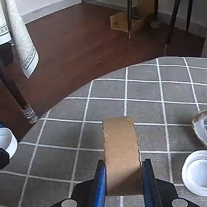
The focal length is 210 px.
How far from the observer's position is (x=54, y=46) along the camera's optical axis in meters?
1.42

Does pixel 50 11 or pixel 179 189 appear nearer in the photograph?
pixel 179 189

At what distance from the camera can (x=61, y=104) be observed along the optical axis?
0.22 meters

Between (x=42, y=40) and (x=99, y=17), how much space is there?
1.955 ft

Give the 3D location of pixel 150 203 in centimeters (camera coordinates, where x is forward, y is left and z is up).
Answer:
(8.2, -2.0, -4.5)

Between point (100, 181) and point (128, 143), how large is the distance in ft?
0.11

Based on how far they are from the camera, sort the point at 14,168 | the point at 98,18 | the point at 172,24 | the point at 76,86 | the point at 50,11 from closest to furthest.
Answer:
1. the point at 14,168
2. the point at 76,86
3. the point at 172,24
4. the point at 98,18
5. the point at 50,11

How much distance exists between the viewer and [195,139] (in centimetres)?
18.2

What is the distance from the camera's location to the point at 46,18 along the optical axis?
1881 millimetres

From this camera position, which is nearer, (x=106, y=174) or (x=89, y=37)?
(x=106, y=174)

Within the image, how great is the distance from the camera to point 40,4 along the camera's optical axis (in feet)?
6.20

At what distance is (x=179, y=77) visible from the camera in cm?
24.5

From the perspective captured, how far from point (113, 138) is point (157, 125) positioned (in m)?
0.09

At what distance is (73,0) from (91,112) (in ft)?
7.49

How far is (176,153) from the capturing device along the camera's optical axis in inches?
6.79

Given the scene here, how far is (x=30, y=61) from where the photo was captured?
0.63 metres

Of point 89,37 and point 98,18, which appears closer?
point 89,37

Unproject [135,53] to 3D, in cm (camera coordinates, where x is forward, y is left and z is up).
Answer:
(129.0, -19.9, 32.3)

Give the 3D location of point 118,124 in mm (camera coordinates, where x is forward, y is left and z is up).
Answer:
(134, -10, -13)

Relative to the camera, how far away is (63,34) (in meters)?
1.57

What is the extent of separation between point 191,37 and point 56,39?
1056mm

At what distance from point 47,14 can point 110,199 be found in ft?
7.19

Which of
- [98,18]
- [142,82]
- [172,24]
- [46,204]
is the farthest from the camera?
[98,18]
